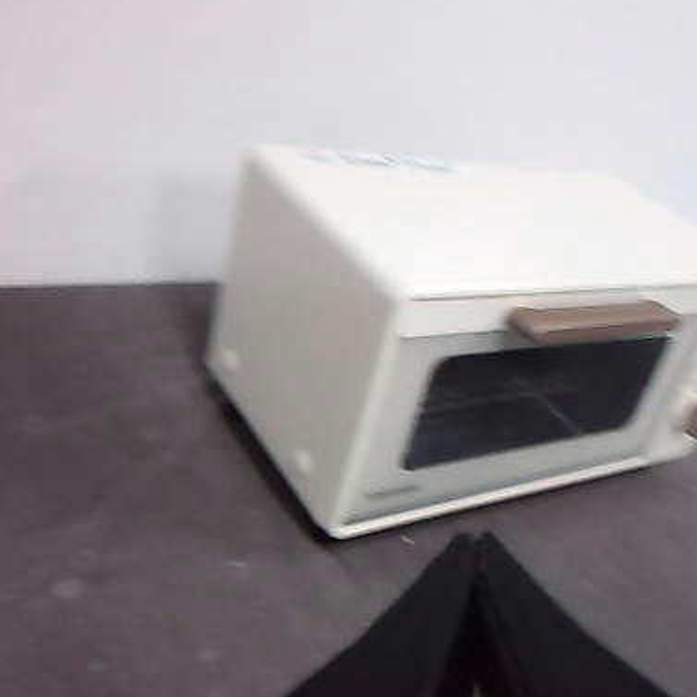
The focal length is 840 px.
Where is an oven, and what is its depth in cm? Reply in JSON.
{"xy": [499, 335], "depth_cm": 49.9}
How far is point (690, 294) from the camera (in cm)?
59.4
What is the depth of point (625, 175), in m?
1.086
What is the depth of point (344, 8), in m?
0.741
